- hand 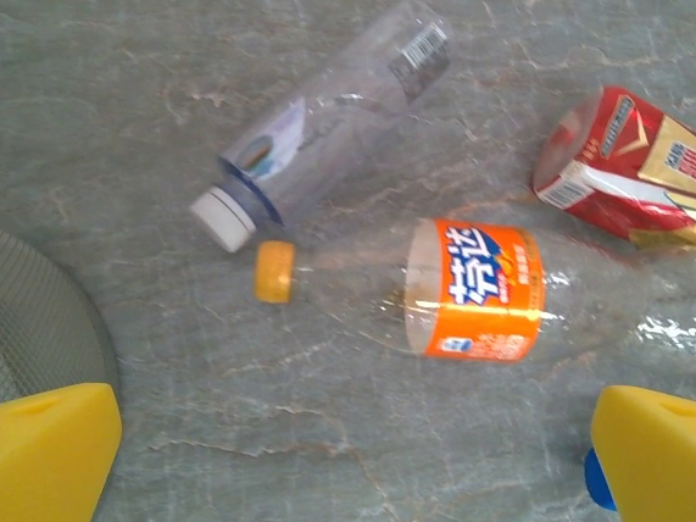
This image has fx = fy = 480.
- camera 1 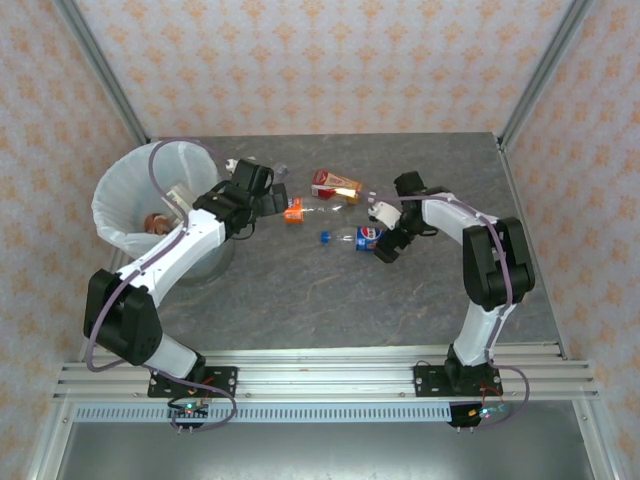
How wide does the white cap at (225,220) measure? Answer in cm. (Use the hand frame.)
approx. 2.0cm
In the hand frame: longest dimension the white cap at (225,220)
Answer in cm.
approx. 3.2cm
